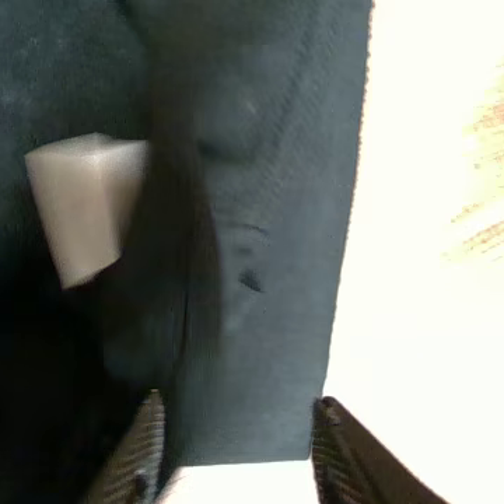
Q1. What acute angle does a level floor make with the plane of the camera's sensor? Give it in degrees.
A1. 23

